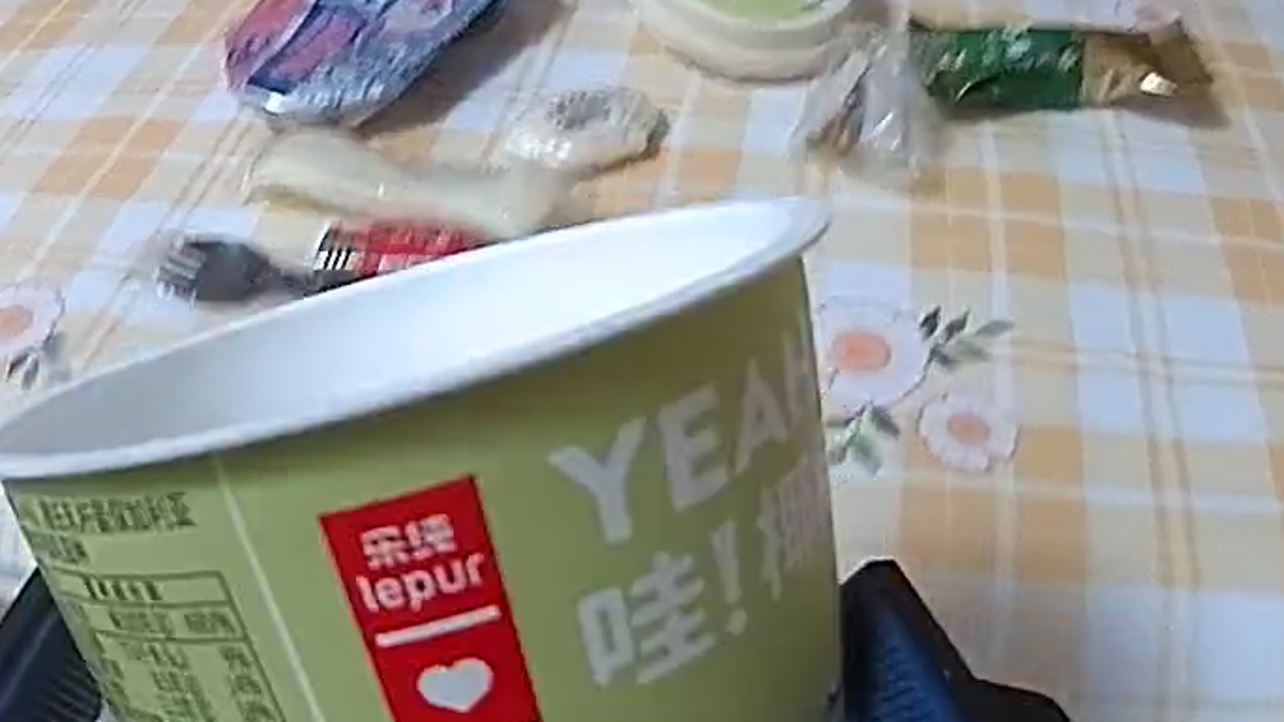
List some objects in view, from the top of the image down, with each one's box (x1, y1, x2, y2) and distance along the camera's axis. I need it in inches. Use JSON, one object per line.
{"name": "green snack wrapper", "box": [909, 23, 1211, 114], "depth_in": 14.1}
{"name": "red foil wrapper", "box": [317, 221, 484, 279], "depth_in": 13.9}

